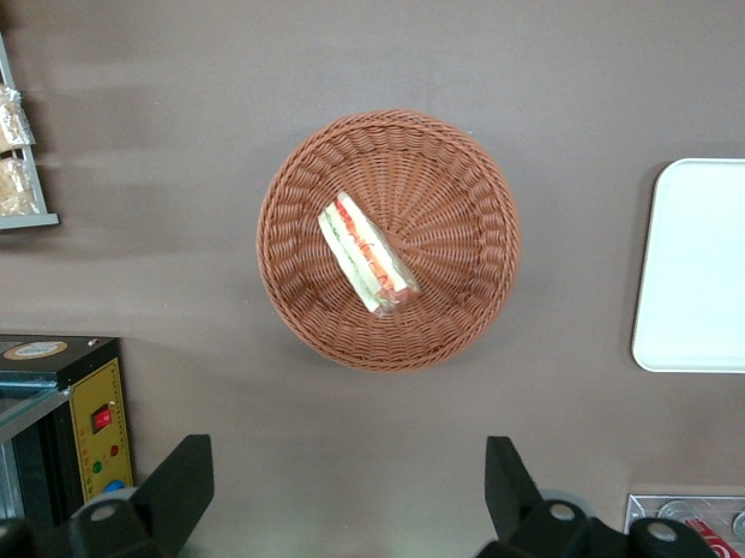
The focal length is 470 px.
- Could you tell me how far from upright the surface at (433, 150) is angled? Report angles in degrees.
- 27°
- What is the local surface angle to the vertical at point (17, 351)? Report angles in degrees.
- 1°
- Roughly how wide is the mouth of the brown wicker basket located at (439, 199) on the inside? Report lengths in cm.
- 27.5 cm
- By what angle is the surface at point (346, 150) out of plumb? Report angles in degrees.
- 32°
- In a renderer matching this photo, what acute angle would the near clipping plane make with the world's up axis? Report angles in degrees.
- 78°
